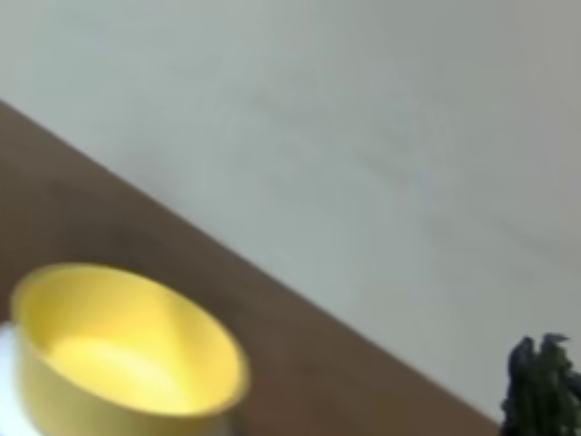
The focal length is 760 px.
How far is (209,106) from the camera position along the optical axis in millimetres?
753

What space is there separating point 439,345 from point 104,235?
0.956 feet

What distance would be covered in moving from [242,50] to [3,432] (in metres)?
0.48

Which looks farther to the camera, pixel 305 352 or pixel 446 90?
pixel 446 90

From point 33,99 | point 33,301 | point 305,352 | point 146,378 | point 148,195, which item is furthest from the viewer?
point 33,99

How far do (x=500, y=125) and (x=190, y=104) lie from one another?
286 mm

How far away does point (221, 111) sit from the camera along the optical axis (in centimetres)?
74.8

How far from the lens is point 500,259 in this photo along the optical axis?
65.0cm

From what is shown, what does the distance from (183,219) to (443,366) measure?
26.5 centimetres

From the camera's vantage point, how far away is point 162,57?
2.541 ft

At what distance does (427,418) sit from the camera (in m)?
0.58

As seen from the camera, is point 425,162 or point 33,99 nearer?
point 425,162

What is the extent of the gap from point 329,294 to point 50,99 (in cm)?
39.7

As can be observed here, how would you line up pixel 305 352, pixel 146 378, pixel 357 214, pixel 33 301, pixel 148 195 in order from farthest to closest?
pixel 148 195, pixel 357 214, pixel 305 352, pixel 146 378, pixel 33 301

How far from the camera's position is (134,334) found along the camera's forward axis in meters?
0.42

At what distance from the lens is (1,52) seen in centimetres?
88.7

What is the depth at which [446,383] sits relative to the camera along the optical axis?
677mm

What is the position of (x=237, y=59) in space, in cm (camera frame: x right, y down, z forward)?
(-5.1, -15.2, 73.5)

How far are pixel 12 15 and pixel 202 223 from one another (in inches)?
14.49

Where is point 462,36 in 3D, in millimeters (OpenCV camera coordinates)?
(132, -145, 647)

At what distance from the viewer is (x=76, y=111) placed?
834 mm

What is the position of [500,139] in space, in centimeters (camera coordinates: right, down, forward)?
(15.7, -6.2, 64.3)
